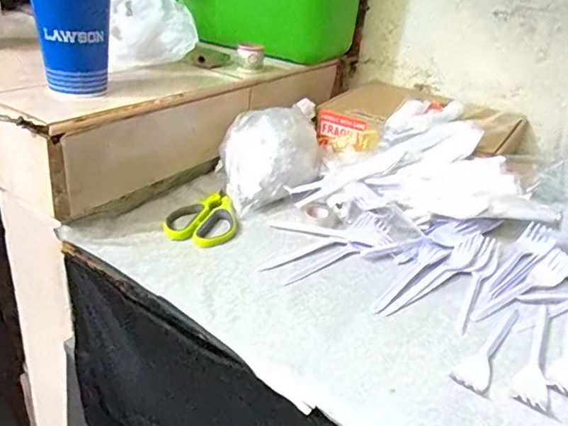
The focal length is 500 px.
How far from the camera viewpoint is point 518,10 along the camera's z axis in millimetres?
740

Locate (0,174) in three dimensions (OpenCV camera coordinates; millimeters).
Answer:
(-316, -43, 562)

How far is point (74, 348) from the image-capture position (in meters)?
0.560

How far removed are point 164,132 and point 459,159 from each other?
14.16 inches

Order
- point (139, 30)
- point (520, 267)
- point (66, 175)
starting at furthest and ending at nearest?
point (139, 30)
point (520, 267)
point (66, 175)

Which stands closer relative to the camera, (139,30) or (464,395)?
(464,395)

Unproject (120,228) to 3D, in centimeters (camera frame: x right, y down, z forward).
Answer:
(-18.2, 1.7, 56.0)

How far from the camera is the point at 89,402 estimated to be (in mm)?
600

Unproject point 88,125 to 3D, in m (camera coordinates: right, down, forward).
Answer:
(-0.191, -0.085, 0.491)

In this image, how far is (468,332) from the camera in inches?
17.95

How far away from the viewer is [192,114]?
1.981ft

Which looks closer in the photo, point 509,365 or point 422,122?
point 509,365

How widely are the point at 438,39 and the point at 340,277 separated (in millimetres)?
501

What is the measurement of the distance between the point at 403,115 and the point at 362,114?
2.49 inches

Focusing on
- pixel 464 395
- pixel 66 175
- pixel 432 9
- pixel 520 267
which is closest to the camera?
pixel 464 395

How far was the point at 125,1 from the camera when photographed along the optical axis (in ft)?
2.211

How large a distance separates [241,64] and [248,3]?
169 millimetres

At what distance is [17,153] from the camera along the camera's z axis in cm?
54.4

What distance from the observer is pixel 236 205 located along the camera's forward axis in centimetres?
59.1

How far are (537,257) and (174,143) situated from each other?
0.429 m

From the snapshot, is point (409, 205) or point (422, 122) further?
point (422, 122)

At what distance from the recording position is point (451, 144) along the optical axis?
0.644m

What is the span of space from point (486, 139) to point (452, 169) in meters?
0.071
